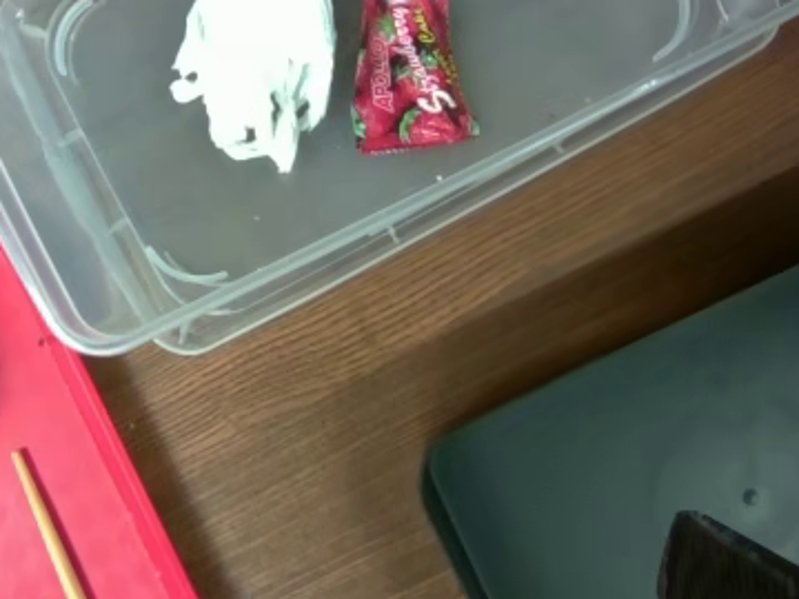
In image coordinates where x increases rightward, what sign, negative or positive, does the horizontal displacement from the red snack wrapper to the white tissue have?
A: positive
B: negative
B
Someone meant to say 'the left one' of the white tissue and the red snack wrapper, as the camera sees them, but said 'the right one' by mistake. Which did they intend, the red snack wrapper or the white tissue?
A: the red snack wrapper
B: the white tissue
B
